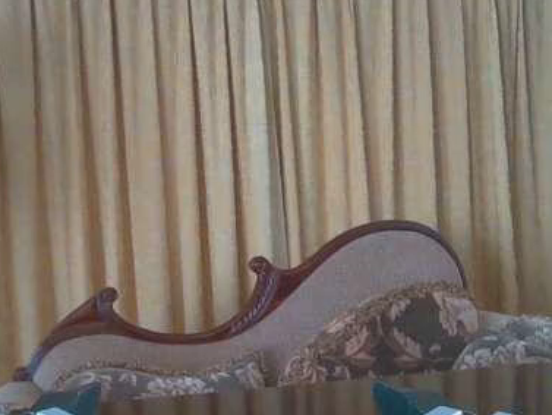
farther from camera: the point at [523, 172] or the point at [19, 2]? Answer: The point at [523, 172].
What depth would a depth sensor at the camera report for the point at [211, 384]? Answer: ~5.9 ft.
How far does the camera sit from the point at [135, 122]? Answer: ~8.4 ft.
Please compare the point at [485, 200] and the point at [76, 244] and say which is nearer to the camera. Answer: The point at [76, 244].
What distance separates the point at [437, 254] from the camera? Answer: ~7.4 ft.
